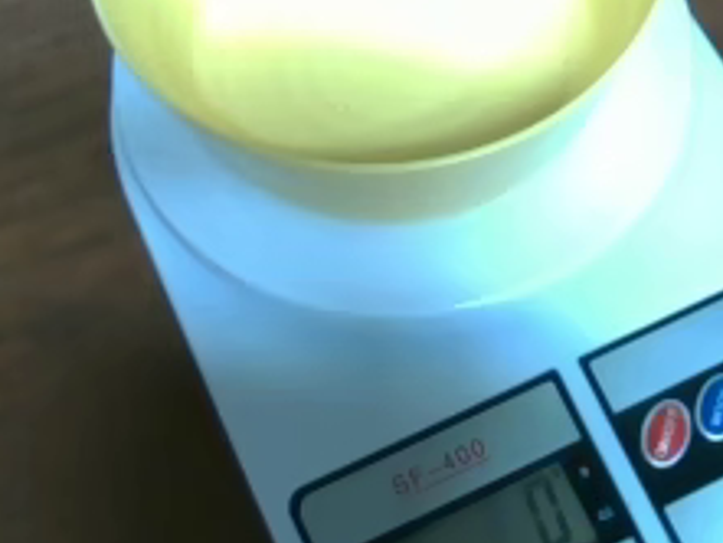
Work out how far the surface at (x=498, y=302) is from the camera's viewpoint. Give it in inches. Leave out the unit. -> 9.3
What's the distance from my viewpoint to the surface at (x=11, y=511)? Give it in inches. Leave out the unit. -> 10.2
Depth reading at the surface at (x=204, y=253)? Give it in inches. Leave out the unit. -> 9.7
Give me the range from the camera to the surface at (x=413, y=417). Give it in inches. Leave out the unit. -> 9.4
